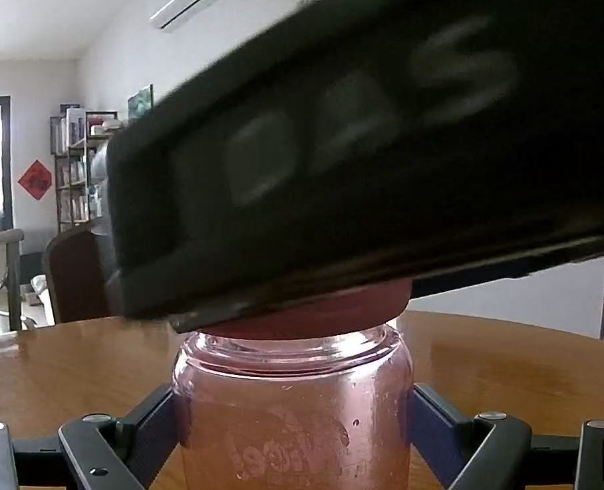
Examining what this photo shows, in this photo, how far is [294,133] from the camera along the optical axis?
6.3 centimetres

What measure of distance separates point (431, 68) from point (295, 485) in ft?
0.34

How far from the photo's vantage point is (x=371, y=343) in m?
0.12

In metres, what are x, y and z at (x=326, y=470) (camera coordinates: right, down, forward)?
(0.006, 0.057, 0.117)

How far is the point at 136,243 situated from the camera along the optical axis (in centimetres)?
8.3

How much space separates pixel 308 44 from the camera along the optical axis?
0.06 metres

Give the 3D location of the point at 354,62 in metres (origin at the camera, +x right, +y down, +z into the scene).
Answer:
(0.007, -0.023, 0.059)

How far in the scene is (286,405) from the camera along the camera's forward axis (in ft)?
0.38

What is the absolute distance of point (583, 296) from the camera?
1236mm

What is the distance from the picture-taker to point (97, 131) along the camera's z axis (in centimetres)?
374.8

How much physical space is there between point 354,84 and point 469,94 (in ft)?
0.05

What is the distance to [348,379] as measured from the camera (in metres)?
0.12

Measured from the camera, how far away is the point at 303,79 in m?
0.06

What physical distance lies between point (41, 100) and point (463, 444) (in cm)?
513.9

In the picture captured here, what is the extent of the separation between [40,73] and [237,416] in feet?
16.90

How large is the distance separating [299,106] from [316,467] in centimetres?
9.2

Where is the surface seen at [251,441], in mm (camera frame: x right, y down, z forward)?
(-13, 49, 117)
